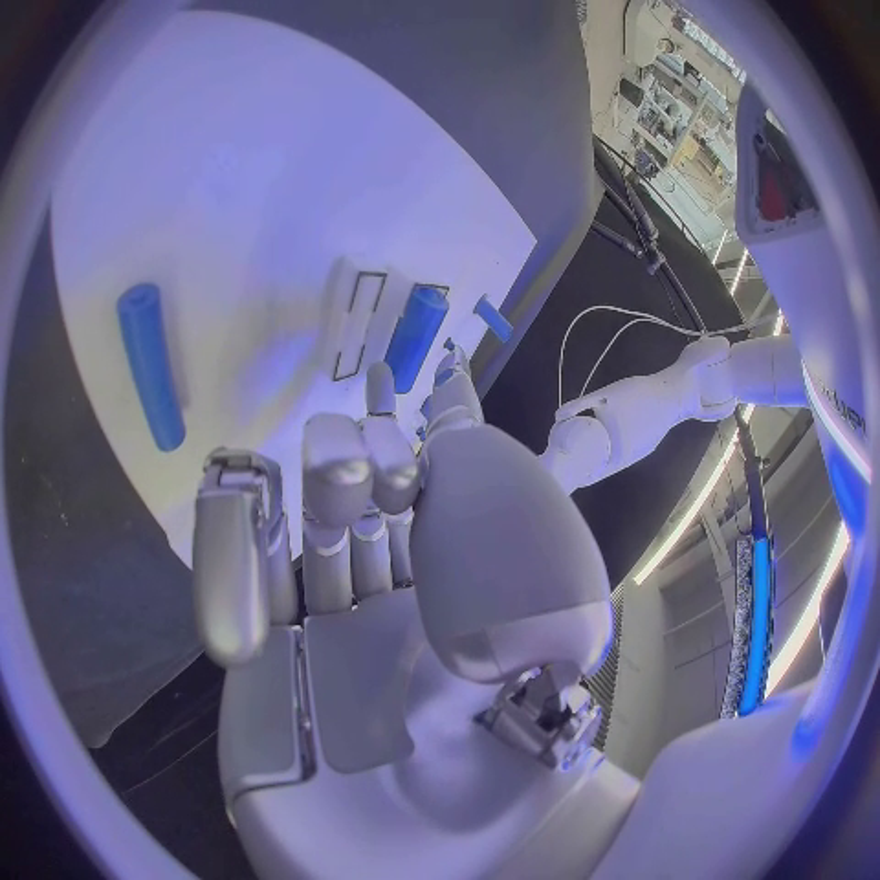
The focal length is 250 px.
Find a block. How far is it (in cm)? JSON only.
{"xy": [415, 334], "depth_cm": 14.1}
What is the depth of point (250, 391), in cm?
9.9
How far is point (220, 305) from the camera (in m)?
0.065
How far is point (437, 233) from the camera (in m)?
0.134
